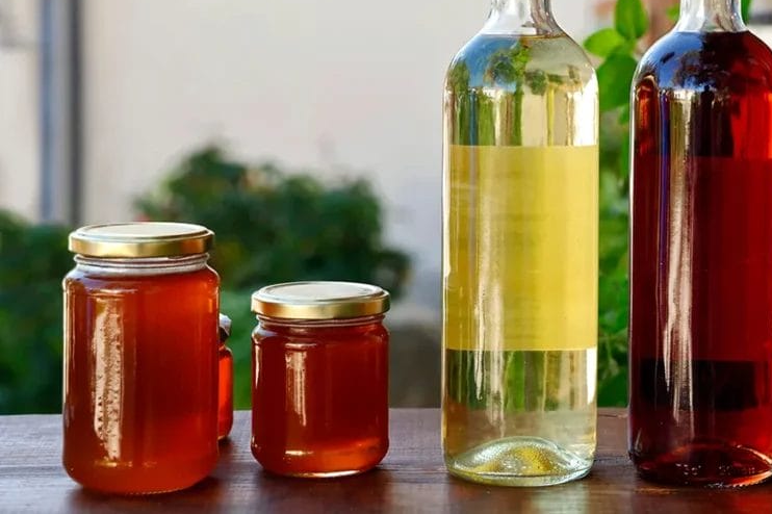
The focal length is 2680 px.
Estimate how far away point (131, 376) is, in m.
1.269
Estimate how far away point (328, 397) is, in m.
1.302
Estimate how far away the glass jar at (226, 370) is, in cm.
137.9
